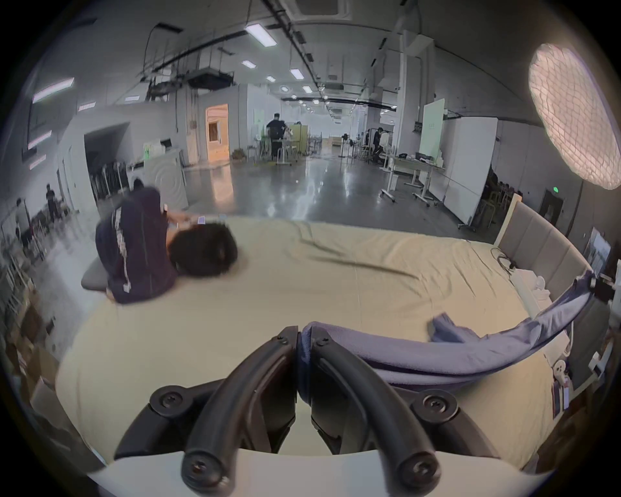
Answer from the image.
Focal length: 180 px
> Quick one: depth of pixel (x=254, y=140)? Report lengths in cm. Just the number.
567.2
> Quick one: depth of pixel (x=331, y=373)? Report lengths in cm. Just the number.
6.6
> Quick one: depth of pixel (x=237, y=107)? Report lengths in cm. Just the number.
490.8
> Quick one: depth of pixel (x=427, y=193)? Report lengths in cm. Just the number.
345.1
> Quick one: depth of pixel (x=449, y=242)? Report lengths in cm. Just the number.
81.2
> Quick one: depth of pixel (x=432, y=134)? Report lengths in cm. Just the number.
277.9
